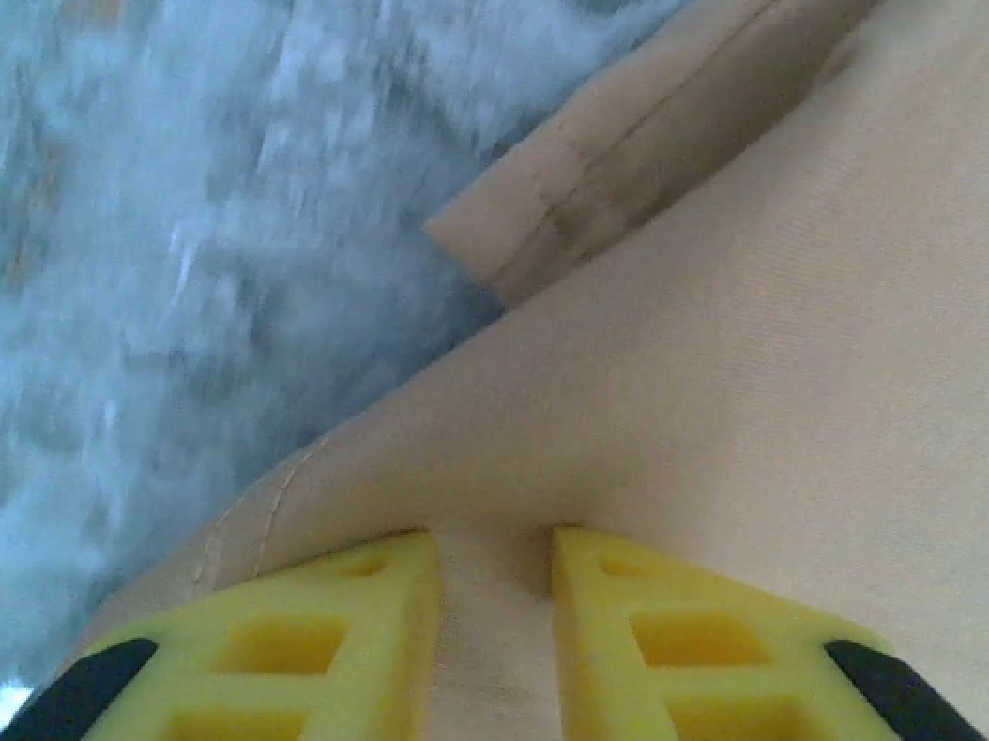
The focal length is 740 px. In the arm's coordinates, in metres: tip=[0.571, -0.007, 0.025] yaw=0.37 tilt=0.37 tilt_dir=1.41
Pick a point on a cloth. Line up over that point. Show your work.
Cloth: at (800, 385)
Spot straight below the gripper: (488, 568)
Error right in the image ≈ 0.041 m
Error up in the image ≈ 0.023 m
Image right, in the arm's axes = (cos(yaw), sin(yaw)) = (cos(0.37), sin(0.37)) = (0.932, 0.362)
Image up, in the arm's axes = (-sin(yaw), cos(yaw)) = (-0.362, 0.932)
Move = error right · image right + error up · image up = 0.041 · (0.932, 0.362) + 0.023 · (-0.362, 0.932) = (0.030, 0.036) m
New position = tip + move = (0.571, -0.007) + (0.030, 0.036) = (0.601, 0.029) m
Distance to move = √(0.030² + 0.036²) = 0.047 m
Already lined up (within 0.02 m)? 0.047 ≥ 0.02, so no
